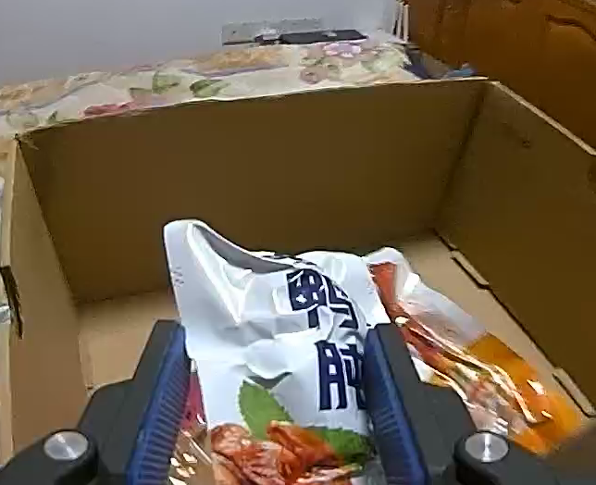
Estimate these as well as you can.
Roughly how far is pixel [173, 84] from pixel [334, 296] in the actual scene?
Roughly 120.3 cm in a straight line.
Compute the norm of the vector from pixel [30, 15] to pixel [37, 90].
That's roughly 75.5 cm.
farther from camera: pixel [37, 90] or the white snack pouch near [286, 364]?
Pixel [37, 90] is more distant.
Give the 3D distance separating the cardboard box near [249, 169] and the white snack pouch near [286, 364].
approx 22.9 cm
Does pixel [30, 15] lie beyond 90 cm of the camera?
Yes
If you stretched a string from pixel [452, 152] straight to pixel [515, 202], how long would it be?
My estimate is 6.1 cm.
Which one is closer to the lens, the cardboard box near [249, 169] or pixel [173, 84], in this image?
the cardboard box near [249, 169]
